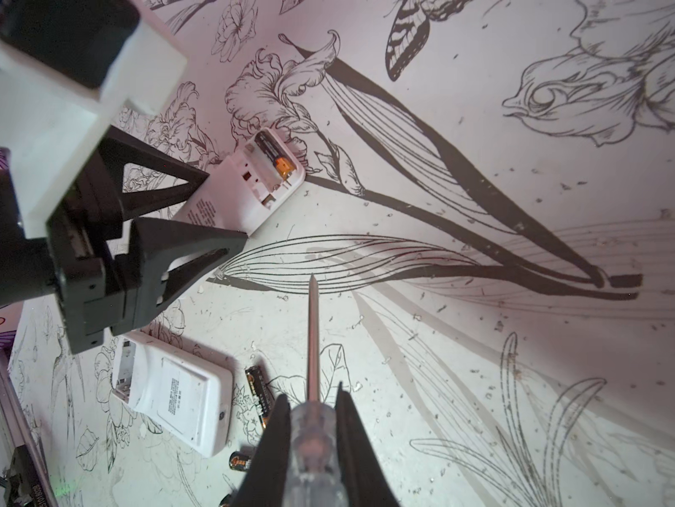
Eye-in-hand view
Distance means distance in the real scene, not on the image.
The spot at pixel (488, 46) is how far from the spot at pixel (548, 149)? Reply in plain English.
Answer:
Close to 5.9 cm.
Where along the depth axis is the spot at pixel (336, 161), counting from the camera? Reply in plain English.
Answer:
That's 18.3 cm.
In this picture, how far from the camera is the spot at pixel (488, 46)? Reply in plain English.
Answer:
It's roughly 14.9 cm from the lens.
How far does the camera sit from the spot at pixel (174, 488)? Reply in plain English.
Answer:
22.9 cm or so.
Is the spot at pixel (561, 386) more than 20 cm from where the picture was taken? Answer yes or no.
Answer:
No
